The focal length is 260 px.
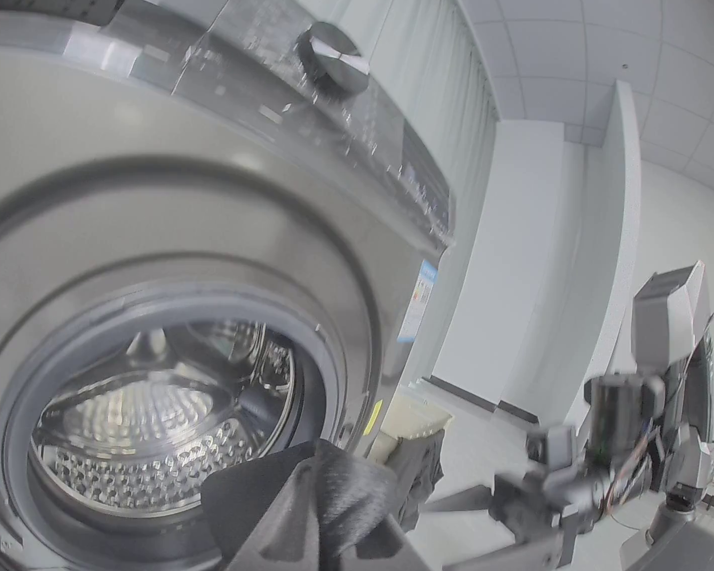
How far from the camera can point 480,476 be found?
41.18 inches

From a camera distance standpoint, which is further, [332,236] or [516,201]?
[516,201]

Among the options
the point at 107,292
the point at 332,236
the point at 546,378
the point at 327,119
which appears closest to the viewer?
the point at 107,292

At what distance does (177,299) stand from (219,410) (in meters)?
0.484

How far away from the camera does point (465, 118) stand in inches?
68.15

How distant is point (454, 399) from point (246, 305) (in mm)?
2512

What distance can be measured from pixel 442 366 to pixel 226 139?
8.605 feet

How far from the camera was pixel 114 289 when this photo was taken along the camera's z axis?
0.104m

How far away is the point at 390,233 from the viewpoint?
0.886 feet

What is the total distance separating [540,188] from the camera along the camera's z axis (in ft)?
6.951

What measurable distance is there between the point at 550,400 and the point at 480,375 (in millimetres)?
745

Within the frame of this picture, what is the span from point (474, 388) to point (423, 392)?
0.543m

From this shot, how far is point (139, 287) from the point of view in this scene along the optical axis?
0.115 m

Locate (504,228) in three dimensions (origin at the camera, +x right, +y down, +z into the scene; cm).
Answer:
(134.9, -54.7, 225.5)

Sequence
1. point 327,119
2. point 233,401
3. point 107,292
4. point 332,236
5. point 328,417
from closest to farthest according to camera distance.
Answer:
point 107,292 → point 327,119 → point 332,236 → point 328,417 → point 233,401

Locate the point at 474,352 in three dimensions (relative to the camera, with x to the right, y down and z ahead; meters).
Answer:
(1.103, 0.596, 2.293)

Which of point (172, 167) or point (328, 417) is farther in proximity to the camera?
point (328, 417)

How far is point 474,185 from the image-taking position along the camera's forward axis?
6.730 feet

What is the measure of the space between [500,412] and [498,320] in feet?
2.992

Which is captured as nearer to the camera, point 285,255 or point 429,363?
point 285,255

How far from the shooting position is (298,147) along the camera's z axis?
164 millimetres

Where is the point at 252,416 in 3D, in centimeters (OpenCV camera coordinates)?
(-20.7, 26.4, 45.4)

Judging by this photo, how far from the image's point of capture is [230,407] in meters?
0.495
